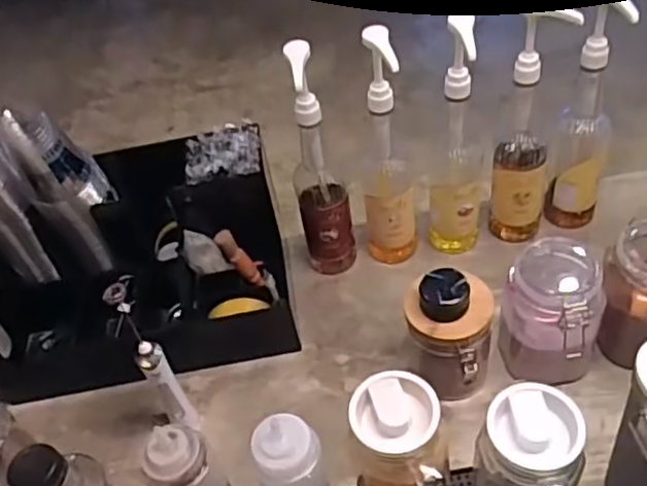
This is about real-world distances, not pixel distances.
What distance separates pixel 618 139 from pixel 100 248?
2066 mm

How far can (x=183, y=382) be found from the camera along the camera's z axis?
0.919m

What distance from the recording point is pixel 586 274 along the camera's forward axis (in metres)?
0.752

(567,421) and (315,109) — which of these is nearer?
(567,421)

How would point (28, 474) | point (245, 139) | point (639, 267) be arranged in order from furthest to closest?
point (245, 139) → point (639, 267) → point (28, 474)

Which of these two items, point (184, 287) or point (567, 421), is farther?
point (184, 287)

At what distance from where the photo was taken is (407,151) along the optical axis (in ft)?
2.961

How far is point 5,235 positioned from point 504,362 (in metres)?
0.663

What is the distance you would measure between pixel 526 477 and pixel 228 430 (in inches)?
16.82

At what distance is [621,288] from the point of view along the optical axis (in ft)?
2.627

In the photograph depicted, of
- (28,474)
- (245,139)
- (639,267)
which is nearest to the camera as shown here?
(28,474)

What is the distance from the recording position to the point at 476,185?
918mm

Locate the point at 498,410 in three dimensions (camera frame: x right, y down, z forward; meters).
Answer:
(0.144, 0.138, 0.564)

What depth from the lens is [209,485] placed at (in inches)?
25.09

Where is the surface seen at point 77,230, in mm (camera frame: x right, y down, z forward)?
(-318, -17, 885)

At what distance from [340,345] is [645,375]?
430mm

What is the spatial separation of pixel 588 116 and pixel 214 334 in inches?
22.24

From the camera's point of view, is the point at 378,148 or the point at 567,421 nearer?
the point at 567,421

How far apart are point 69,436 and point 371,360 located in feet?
1.320

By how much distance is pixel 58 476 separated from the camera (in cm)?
52.1

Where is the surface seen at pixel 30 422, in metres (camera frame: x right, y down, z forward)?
(-0.385, 0.236, 0.896)

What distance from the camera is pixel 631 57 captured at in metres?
2.314

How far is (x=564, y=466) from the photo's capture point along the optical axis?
1.753ft
